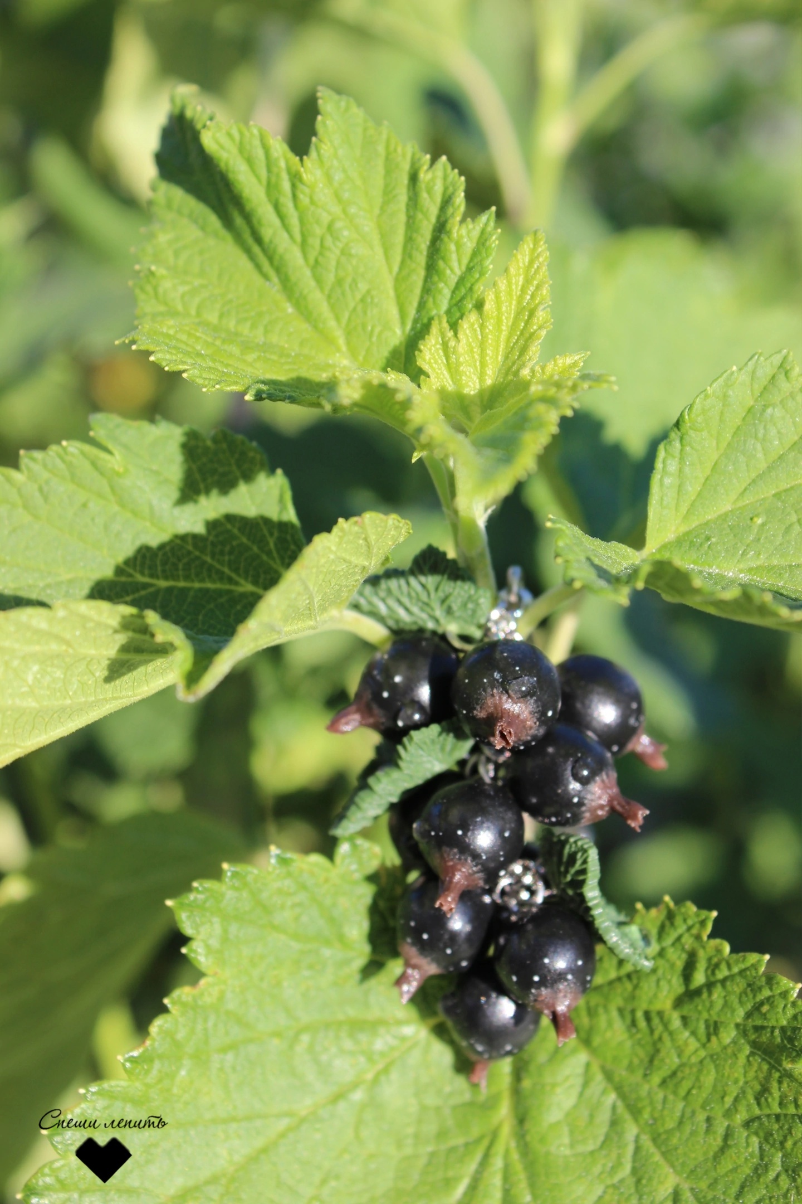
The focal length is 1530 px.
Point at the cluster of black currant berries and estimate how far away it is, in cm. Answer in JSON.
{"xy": [483, 823], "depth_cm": 16.6}
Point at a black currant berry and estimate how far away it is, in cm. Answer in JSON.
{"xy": [569, 780], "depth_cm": 16.8}
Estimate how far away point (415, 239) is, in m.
0.178
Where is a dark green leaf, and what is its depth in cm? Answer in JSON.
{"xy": [426, 597], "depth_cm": 17.5}
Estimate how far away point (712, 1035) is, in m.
0.173
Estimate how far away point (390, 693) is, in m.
0.173
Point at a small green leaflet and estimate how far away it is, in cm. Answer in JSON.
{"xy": [302, 257], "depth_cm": 18.3}
